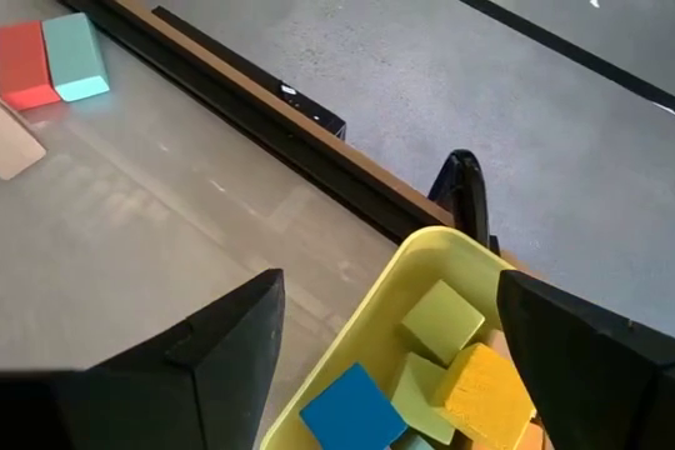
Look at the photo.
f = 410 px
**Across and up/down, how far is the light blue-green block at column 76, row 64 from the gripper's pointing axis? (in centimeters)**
Shift 19.1 cm to the left and 6.2 cm up.

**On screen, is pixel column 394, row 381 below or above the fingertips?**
Pixel column 394, row 381 appears below the fingertips in the 2D image.

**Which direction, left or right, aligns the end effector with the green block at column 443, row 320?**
It's right for the green block at column 443, row 320.

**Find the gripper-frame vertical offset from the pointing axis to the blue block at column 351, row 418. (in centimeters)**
The gripper's vertical error to the blue block at column 351, row 418, expressed in its own frame, is 6.5 cm down.

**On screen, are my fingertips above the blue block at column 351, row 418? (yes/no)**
Yes.

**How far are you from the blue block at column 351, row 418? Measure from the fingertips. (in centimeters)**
Around 6.9 cm to the blue block at column 351, row 418.

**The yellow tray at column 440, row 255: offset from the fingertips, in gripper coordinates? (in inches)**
The hand-frame displacement from the fingertips to the yellow tray at column 440, row 255 is 1.2 in to the right, 0.8 in down and 2.8 in forward.

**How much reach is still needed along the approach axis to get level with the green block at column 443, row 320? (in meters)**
0.069 m in the pointing direction.

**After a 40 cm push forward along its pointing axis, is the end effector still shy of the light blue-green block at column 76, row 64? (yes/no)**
no

